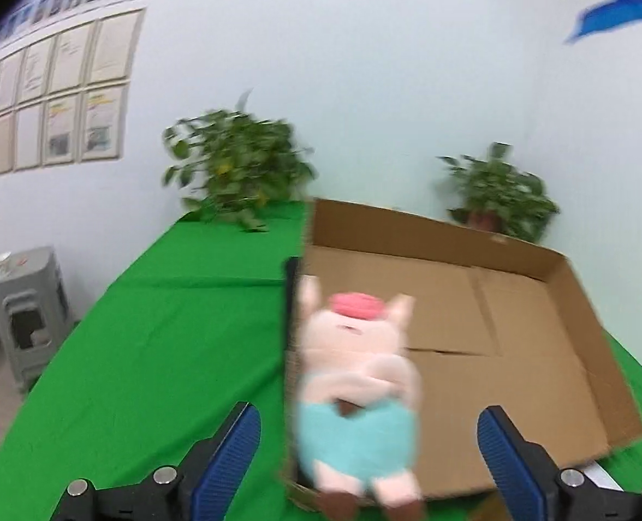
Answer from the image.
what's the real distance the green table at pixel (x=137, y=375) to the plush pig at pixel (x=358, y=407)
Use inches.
12.0 inches
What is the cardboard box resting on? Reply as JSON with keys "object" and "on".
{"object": "cardboard box", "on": "green cloth"}
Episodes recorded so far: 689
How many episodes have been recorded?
So far, 689 episodes have been recorded.
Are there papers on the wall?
Yes, on the left.
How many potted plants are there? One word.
Two
